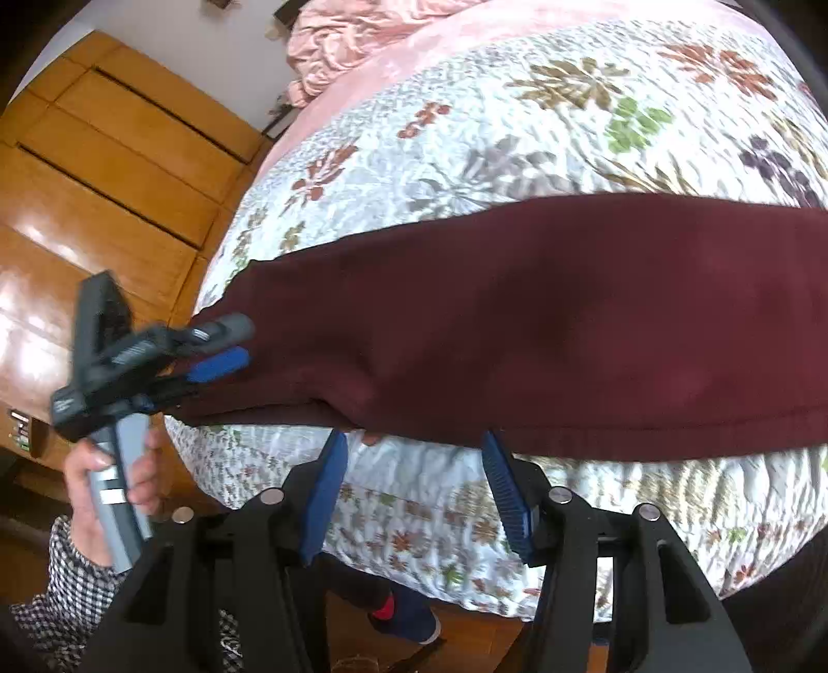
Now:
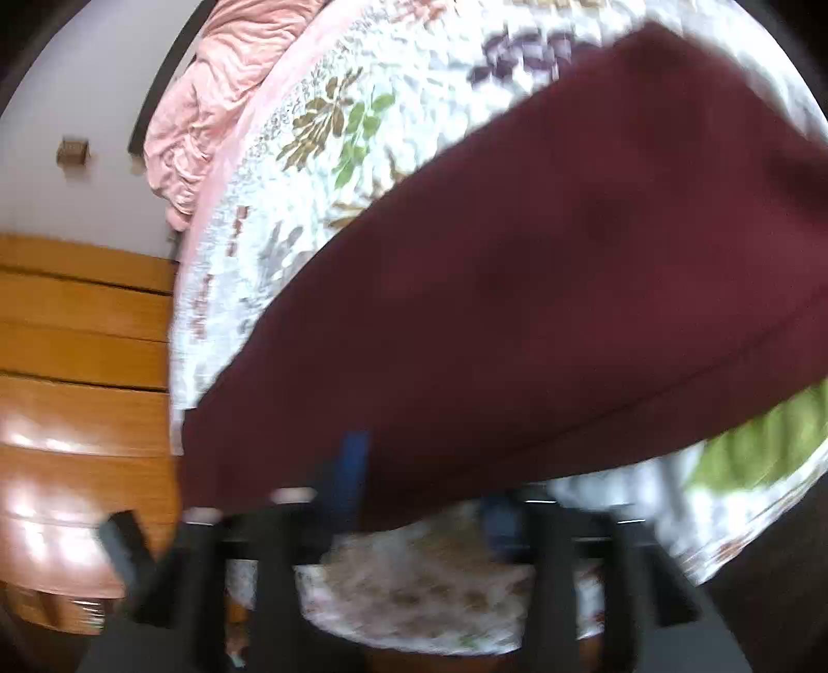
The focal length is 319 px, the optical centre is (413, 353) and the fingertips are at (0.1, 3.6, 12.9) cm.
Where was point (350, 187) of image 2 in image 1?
[629, 159]
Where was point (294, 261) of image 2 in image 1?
[539, 177]
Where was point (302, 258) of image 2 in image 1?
[553, 180]
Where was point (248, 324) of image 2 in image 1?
[435, 205]
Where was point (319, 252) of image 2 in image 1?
[603, 190]
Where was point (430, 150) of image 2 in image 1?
[712, 186]
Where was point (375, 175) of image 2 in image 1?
[660, 168]
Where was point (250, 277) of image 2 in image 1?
[447, 166]
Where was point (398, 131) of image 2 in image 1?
[680, 150]
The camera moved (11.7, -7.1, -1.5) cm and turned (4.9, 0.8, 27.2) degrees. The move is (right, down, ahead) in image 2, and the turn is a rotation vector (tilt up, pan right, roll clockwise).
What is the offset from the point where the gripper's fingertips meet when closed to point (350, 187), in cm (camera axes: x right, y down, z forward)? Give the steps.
Same point in image 1: (629, 159)
Lens distortion: too large to triangulate
Depth ~ 18.8 cm
Right of the camera ~ -4.2 cm
Down from the camera ~ -11.0 cm
From the fingertips = (right, down, depth) - fingertips = (-4.2, -11.0, 18.8) - (0.1, 3.6, 12.9) = (-4.3, -14.6, 5.9) cm
If I closed now, would that point be between the fingertips? no
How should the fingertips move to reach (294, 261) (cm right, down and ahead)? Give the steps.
Same point in image 1: (539, 177)
Lens distortion: too large to triangulate
Depth ~ 22.5 cm
Right of the camera ~ -9.2 cm
Down from the camera ~ -7.0 cm
From the fingertips = (right, down, depth) - fingertips = (-9.2, -7.0, 22.5) - (0.1, 3.6, 12.9) = (-9.3, -10.6, 9.6) cm
If I closed now, would that point be between the fingertips? no
